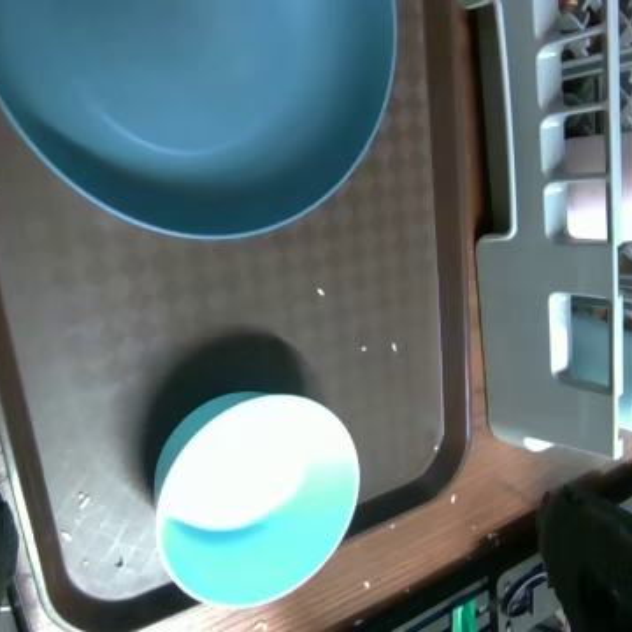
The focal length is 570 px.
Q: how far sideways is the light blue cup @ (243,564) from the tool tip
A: 1.7 cm left
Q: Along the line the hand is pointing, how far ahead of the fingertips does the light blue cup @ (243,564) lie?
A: about 16.3 cm
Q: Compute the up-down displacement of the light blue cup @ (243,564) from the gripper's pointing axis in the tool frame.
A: 20.3 cm down
